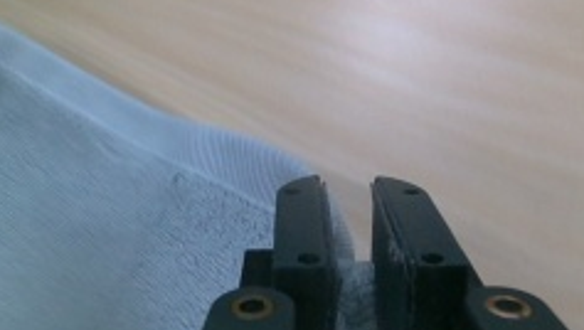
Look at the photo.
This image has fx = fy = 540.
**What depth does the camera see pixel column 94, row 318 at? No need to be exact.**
Roughly 0.18 m

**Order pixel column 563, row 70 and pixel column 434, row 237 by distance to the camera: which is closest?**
Pixel column 434, row 237

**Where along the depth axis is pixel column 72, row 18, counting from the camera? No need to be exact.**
Roughly 0.32 m

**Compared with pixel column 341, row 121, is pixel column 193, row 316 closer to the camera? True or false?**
True

